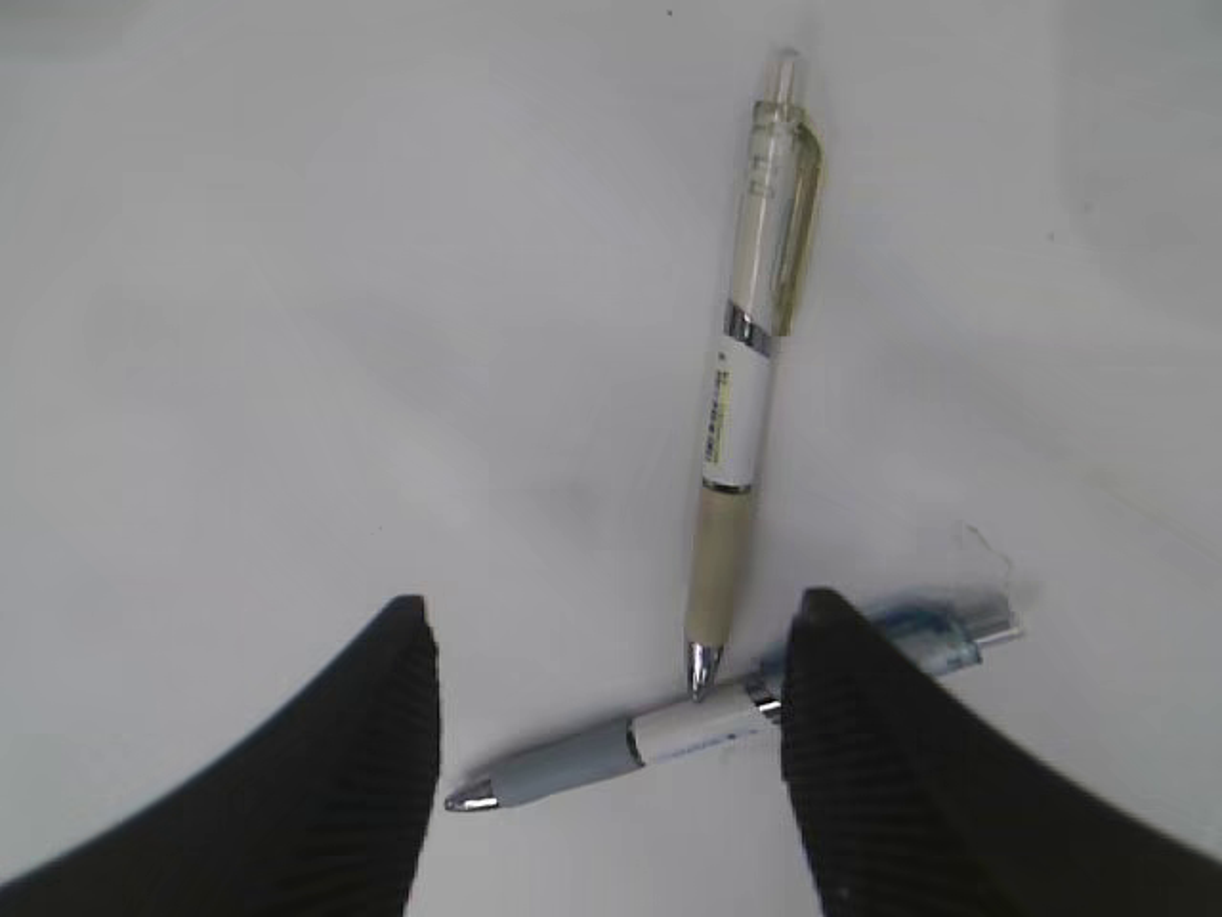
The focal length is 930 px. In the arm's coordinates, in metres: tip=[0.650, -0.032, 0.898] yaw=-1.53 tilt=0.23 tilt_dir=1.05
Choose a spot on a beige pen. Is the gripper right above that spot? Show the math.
Beige pen: at (736, 409)
Where the gripper would land: (683, 393)
Error right in the picture ≈ 0.013 m
Error up in the picture ≈ -0.001 m
Picture right, in the arm's axes = (cos(yaw), sin(yaw)) = (cos(-1.53), sin(-1.53)) = (0.041, -0.999)
Picture up, in the arm's axes = (-sin(yaw), cos(yaw)) = (0.999, 0.041)
Move = error right * picture right + error up * picture up = 0.013 * (0.041, -0.999) + (-0.001) * (0.999, 0.041) = (0.000, -0.013) m
New position = tip + move = (0.650, -0.032) + (0.000, -0.013) = (0.650, -0.045) m
Distance to move = sqrt(0.000^2 + (-0.013)^2) = 0.013 m
Lined up (within 0.02 m)? 0.013 < 0.02, so yes
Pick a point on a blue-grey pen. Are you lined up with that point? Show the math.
Blue-grey pen: at (631, 734)
Where the gripper would land: (683, 393)
Error right in the picture ≈ -0.010 m
Error up in the picture ≈ -0.086 m
Picture right, in the arm's axes = (cos(yaw), sin(yaw)) = (cos(-1.53), sin(-1.53)) = (0.041, -0.999)
Picture up, in the arm's axes = (-sin(yaw), cos(yaw)) = (0.999, 0.041)
Move = error right * picture right + error up * picture up = -0.010 * (0.041, -0.999) + (-0.086) * (0.999, 0.041) = (-0.086, 0.006) m
New position = tip + move = (0.650, -0.032) + (-0.086, 0.006) = (0.564, -0.026) m
Distance to move = sqrt((-0.086)^2 + 0.006^2) = 0.086 m
Lined up (within 0.02 m)? 0.086 >= 0.02, so no
